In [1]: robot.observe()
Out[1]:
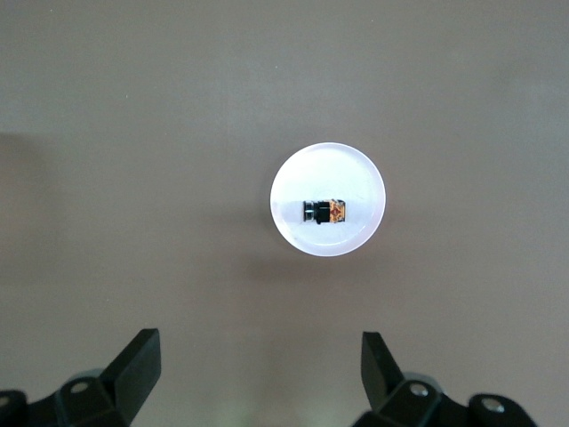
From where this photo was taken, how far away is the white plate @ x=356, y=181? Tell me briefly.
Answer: About 22.3in from the camera.
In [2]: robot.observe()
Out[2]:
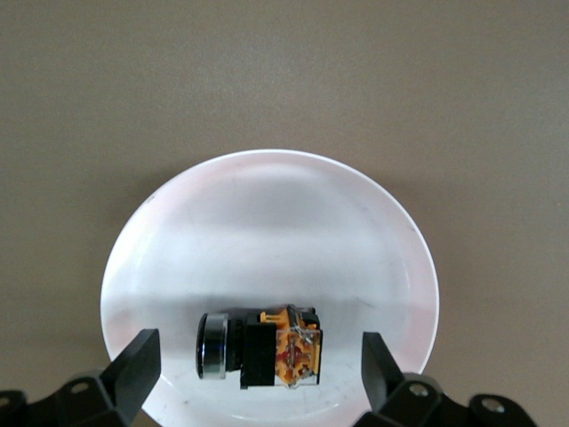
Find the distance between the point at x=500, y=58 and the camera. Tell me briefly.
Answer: Around 7.3in.
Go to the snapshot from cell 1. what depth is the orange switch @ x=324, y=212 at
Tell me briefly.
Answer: Around 21.6in.
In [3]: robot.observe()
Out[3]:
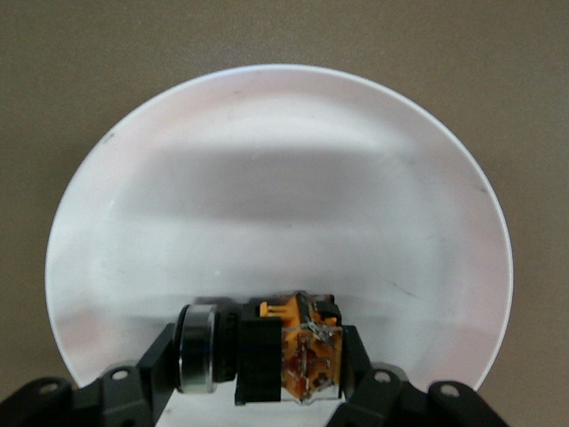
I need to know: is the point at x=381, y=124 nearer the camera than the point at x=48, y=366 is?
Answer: yep
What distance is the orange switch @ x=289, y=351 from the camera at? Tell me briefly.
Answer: Approximately 5.4in.
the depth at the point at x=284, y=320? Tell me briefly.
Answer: 5.5in or so.
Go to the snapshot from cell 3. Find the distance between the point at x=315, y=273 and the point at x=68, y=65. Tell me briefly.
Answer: Just about 5.1in.
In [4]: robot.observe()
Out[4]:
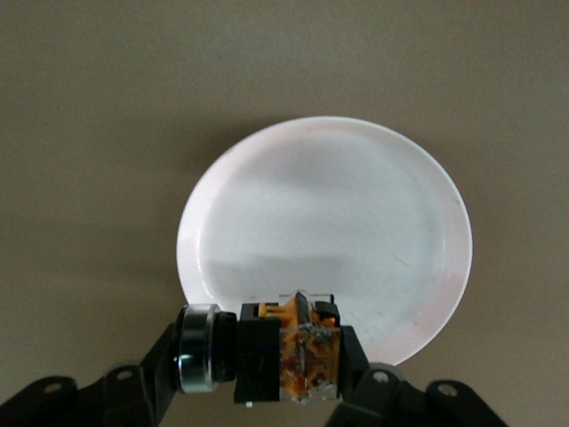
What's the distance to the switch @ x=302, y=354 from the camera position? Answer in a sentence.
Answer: It's about 5.4in away.
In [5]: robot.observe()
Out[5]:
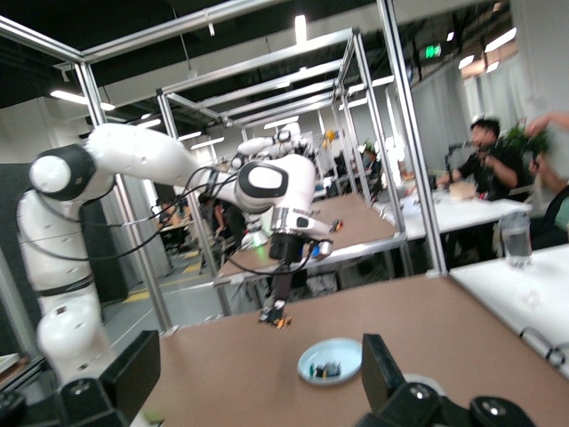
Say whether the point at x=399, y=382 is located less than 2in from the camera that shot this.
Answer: nope
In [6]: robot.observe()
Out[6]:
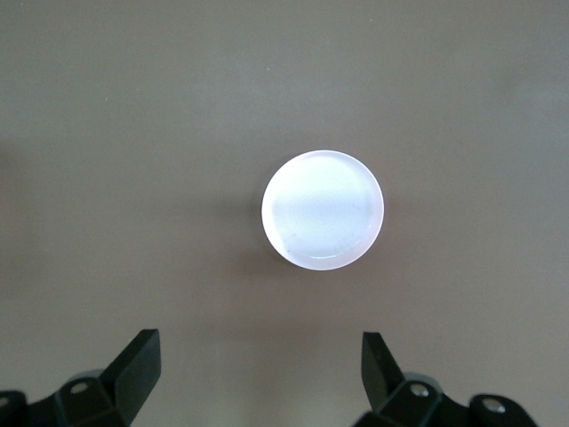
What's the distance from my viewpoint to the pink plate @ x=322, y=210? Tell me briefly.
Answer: Around 21.2in.
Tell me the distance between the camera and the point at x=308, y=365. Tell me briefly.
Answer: About 23.3in from the camera.
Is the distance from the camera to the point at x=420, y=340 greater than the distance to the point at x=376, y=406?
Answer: yep
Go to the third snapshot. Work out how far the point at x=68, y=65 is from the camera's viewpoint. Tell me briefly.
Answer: About 5.1in from the camera.
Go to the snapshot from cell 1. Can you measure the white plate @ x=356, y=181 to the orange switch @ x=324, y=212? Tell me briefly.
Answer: About 3.0in, straight-line.
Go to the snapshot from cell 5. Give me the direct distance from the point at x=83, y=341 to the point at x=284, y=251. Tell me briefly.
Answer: Best guess: 16.2in.
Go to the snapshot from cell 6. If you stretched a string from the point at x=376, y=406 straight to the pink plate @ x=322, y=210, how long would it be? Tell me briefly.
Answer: 16.6in or so.
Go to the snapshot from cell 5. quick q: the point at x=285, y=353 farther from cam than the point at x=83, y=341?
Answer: yep
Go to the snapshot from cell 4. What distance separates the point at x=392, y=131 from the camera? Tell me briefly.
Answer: Close to 7.5in.
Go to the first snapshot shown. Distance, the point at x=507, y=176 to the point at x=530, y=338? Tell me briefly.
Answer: Roughly 12.0in in a straight line.
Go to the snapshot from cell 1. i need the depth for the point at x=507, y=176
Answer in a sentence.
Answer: Its depth is about 22.2in.
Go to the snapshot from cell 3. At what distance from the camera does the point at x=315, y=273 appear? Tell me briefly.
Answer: Close to 6.1in.
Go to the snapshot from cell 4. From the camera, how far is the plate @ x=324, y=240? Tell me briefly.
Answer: About 9.1in.
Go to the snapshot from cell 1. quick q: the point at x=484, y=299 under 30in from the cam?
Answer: yep
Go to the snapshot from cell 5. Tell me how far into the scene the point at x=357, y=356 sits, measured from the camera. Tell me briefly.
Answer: Estimated at 36.1in.
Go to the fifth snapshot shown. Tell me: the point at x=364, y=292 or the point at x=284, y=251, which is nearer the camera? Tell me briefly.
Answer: The point at x=284, y=251.
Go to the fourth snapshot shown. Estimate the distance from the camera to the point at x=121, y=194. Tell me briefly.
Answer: 8.9in from the camera.
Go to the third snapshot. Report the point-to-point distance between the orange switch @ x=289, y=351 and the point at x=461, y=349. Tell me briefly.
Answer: Close to 3.1in.
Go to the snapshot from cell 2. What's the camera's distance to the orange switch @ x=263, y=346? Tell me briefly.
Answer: Estimated at 7.2in.
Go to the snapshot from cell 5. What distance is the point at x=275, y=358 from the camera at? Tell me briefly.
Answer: 40.5in from the camera.
